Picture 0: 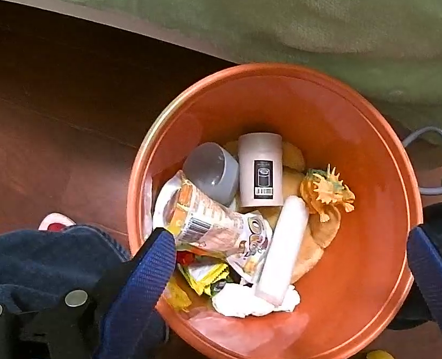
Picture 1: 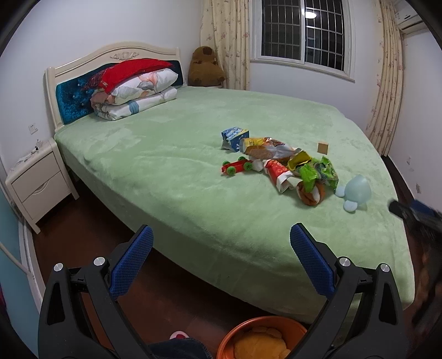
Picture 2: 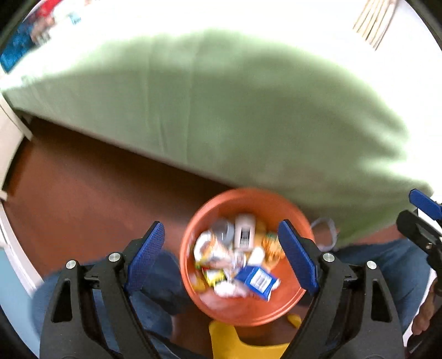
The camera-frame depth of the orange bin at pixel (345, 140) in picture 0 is 30.1 cm.
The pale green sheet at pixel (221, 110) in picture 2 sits 17.1 cm from the camera.
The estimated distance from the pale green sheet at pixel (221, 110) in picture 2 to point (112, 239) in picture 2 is 54.8 cm.
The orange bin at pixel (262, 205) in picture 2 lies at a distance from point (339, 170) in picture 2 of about 16.7 cm.
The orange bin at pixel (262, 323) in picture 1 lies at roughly 32.5 cm from the camera.
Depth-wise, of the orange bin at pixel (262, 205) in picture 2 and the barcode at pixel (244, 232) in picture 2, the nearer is the orange bin.
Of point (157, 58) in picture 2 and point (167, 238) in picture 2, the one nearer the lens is point (157, 58) in picture 2.
